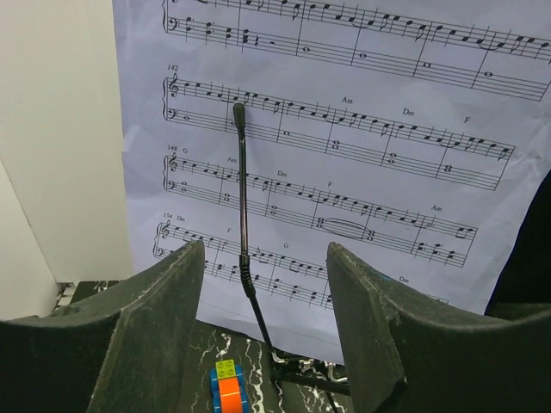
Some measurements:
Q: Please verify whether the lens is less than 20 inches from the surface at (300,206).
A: yes
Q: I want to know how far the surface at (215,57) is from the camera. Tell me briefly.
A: Close to 6.2 inches.
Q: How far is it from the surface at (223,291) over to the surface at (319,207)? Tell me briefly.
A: The distance is about 2.9 inches.
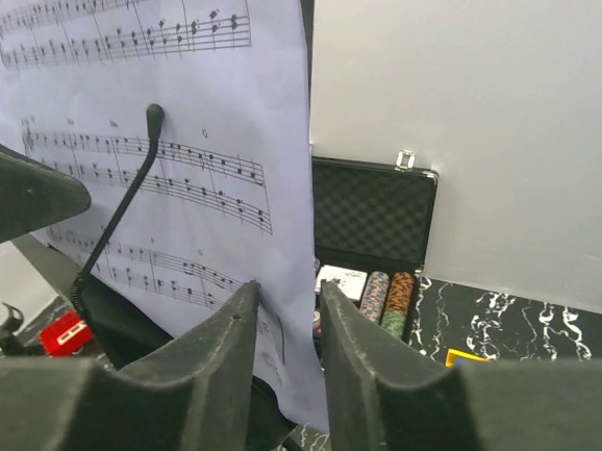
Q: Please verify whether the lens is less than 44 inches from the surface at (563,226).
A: yes
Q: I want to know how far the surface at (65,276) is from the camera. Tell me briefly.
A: Close to 9.4 inches.
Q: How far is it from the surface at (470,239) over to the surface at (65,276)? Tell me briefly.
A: The distance is about 26.9 inches.
